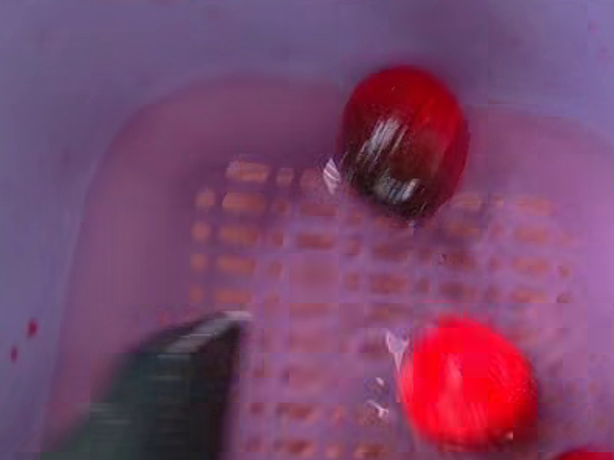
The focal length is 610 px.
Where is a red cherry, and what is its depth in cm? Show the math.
Position in the image: (404, 129)
Endpoints: (373, 201), (435, 78)
Apparent size = sqrt((435 - 373)^2 + (201 - 78)^2) = 138 px
Real size ≈ 2.9 cm
Depth = focal length * real size / apparent size = 610 * 2.9 / 138 = 12.8 cm
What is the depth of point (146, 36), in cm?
11.1
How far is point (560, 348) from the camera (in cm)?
14.5
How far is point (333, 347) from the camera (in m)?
0.139
